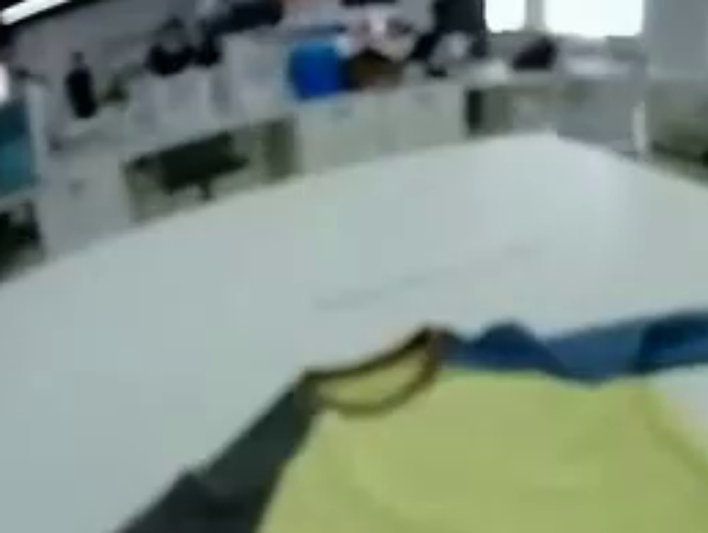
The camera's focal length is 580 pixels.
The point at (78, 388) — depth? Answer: 62.4 centimeters
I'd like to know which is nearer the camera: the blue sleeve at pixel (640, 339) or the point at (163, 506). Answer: The point at (163, 506)
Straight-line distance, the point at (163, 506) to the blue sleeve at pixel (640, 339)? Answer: 44.4 centimeters
